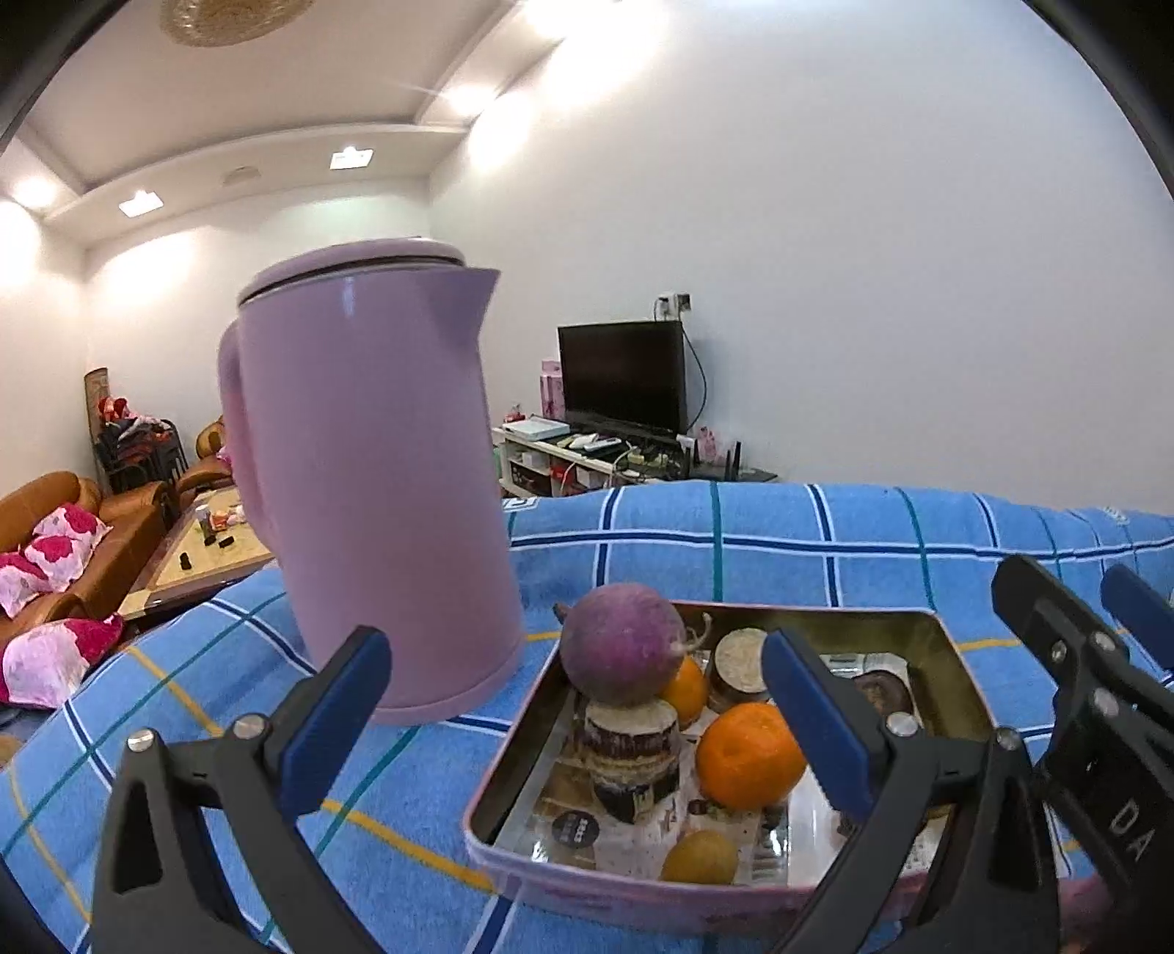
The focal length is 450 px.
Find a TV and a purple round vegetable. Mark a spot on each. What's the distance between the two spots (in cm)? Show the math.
TV: pixel (621, 369), depth ~ 184.9 cm
Purple round vegetable: pixel (625, 643), depth ~ 15.3 cm
Offset in the image plane ~ 64.1 cm
Depth offset = 184.9 - 15.3 = 169.6 cm
Straight-line distance = sqrt(offset in the image plane**2 + depth offset**2) = sqrt(64.1**2 + 169.6**2) = 181.3 cm
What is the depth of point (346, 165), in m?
2.736
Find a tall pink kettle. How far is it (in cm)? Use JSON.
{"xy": [352, 385], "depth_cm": 15.4}
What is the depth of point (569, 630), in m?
0.166
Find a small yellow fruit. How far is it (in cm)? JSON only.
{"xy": [703, 856], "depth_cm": 11.1}
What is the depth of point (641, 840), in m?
0.139
